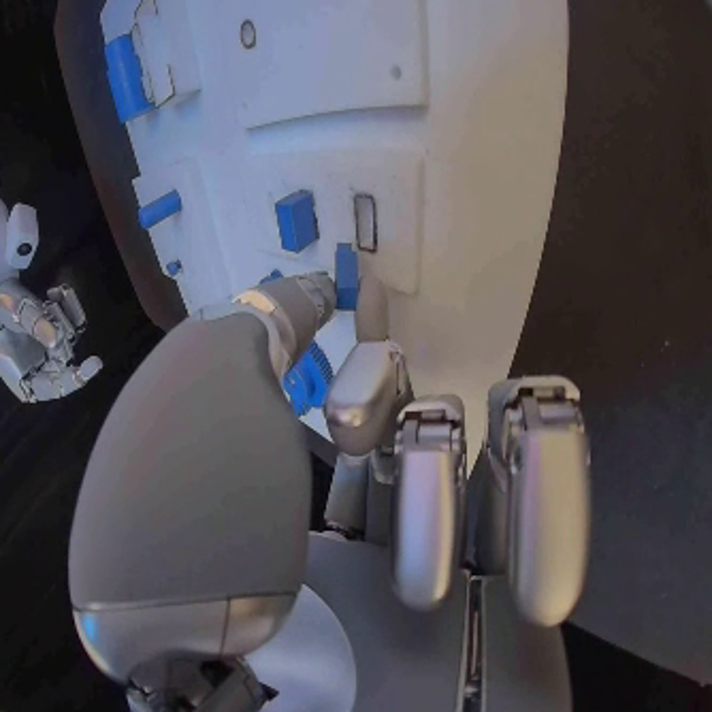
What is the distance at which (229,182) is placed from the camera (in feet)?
0.59

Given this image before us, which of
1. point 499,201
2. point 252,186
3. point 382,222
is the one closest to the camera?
point 499,201

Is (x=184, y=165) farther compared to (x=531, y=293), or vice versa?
(x=184, y=165)

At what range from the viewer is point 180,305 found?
0.37m

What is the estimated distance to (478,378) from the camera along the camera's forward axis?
0.15 metres

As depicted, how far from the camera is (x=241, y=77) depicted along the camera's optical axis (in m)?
0.12

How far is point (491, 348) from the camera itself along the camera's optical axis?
0.14m

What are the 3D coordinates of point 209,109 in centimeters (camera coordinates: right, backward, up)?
(-9.2, -15.2, 13.4)

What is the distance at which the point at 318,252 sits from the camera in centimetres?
16.1

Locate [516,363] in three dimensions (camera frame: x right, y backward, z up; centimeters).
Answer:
(7.9, -13.3, -0.2)

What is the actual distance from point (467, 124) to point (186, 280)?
0.955 feet

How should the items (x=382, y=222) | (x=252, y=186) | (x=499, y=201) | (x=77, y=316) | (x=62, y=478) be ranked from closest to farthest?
1. (x=499, y=201)
2. (x=382, y=222)
3. (x=252, y=186)
4. (x=77, y=316)
5. (x=62, y=478)

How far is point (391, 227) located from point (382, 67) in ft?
0.18

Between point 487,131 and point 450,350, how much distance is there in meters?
0.09

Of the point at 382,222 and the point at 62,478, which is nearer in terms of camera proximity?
the point at 382,222

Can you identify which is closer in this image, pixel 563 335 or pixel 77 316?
pixel 563 335

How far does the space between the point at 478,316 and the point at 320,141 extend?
0.10m

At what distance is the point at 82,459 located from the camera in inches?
26.49

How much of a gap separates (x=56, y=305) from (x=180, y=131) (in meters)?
0.20

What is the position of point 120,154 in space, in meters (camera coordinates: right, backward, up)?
(-0.282, -0.251, 0.207)

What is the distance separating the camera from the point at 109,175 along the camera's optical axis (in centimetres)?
29.8

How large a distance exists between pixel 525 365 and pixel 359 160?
10.9 centimetres

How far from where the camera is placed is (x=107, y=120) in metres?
0.23
